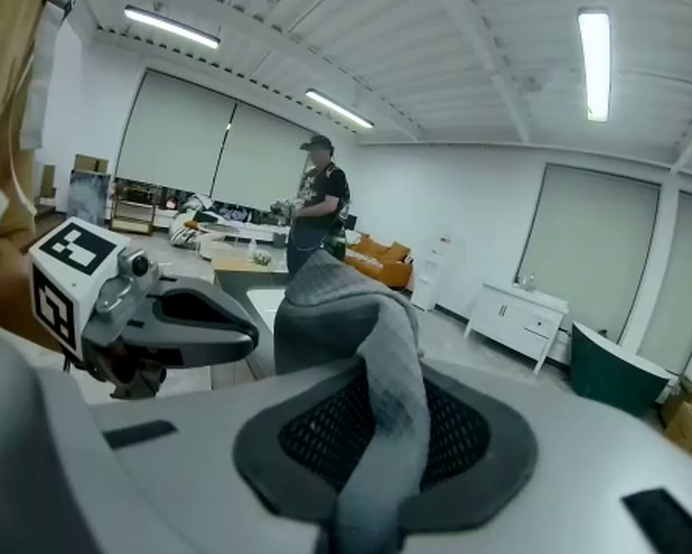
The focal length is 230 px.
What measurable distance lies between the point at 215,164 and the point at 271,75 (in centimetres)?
192.2

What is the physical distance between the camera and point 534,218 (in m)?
2.47

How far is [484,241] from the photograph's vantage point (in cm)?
301.3

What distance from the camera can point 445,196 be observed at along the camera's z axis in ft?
11.46

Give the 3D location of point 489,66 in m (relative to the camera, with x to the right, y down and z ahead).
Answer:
(1.124, -1.755, 1.265)

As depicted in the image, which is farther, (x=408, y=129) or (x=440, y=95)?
(x=408, y=129)

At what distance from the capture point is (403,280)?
4.01m

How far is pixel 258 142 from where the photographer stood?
4255 mm

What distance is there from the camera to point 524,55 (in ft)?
3.57

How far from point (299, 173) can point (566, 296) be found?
5392mm

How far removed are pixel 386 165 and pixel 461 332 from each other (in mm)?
3572

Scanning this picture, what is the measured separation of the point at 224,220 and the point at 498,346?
5018 mm

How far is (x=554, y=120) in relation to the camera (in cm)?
168.3

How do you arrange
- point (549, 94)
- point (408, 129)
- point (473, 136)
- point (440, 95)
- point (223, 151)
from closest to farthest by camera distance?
point (549, 94), point (440, 95), point (473, 136), point (408, 129), point (223, 151)

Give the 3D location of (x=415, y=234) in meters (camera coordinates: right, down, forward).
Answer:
(1.222, -0.749, 3.971)

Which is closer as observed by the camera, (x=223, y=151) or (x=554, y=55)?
(x=554, y=55)

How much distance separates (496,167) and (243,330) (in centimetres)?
382.7

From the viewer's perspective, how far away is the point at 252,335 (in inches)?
8.63

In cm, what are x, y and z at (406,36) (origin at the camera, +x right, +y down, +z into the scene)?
(45.9, -222.4, 148.8)

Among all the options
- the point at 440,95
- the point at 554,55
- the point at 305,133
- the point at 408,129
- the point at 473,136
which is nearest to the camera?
the point at 554,55

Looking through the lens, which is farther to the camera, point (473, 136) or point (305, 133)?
point (305, 133)

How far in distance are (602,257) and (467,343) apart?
6.687ft

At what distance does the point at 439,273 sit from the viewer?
3308 mm
